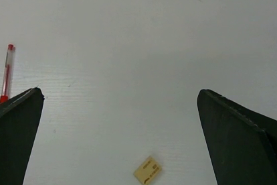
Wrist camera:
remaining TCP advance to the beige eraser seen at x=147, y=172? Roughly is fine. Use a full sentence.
The forward offset of the beige eraser seen at x=147, y=172 from the gripper's fingertips along the tool axis is 1 inch.

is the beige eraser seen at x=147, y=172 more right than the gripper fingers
yes

